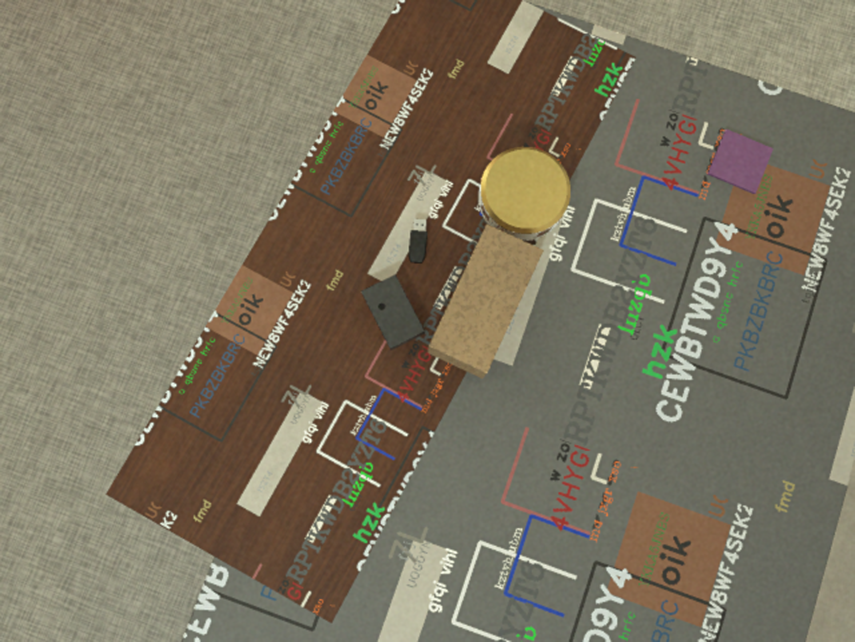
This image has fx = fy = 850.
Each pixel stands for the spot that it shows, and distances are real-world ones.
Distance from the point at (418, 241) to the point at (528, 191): 11.3 cm
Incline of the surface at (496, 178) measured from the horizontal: 0°
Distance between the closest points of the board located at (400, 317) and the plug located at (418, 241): 2.0 cm
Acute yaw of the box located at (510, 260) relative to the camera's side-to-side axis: 65°
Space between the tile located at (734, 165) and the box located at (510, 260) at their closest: 19.3 cm
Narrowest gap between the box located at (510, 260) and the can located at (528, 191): 0.9 cm
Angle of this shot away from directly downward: 9°
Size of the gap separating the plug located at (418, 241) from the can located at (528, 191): 5.3 cm
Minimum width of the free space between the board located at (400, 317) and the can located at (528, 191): 10.3 cm
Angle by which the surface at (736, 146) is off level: 0°
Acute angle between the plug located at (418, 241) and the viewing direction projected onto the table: 1°
